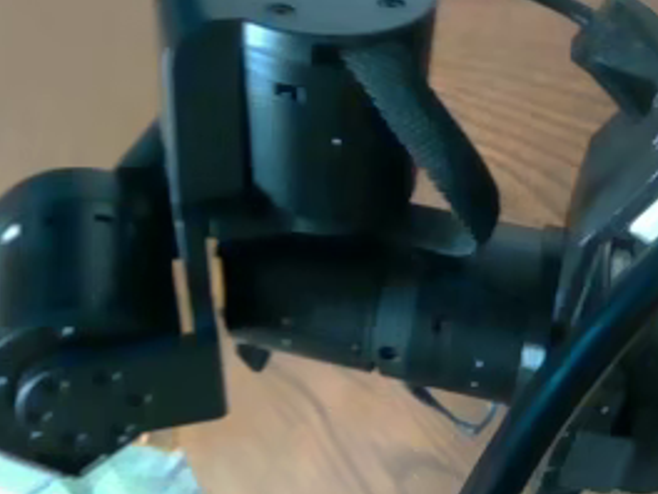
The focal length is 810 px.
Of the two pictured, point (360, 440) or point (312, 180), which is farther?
point (360, 440)

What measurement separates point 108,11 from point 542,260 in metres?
0.815

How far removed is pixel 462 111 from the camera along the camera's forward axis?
2.097ft

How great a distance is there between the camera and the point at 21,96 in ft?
3.058

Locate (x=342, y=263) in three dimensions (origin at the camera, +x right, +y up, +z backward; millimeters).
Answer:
(5, -5, -237)

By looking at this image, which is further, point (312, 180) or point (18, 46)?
point (18, 46)

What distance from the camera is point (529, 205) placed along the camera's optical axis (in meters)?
0.541

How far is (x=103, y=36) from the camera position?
94.6 cm

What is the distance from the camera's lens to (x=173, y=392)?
230mm

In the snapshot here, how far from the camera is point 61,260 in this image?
23.1cm

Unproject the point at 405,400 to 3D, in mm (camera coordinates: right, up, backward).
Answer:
(60, -120, -626)

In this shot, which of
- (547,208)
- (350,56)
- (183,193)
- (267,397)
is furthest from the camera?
(267,397)

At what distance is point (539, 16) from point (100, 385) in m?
0.458

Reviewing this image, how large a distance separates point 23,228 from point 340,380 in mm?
507

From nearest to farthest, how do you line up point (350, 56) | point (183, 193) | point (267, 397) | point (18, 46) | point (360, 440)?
1. point (350, 56)
2. point (183, 193)
3. point (360, 440)
4. point (267, 397)
5. point (18, 46)

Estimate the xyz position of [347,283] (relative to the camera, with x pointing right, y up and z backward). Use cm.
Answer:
(0.6, -1.1, -23.7)

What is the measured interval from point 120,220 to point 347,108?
84 mm

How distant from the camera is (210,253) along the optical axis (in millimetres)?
234

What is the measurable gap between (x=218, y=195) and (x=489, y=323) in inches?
3.30

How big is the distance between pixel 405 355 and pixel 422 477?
0.377 meters

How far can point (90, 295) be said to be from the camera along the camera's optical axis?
8.74 inches

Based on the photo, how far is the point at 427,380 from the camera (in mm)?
243

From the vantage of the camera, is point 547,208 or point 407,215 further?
point 547,208
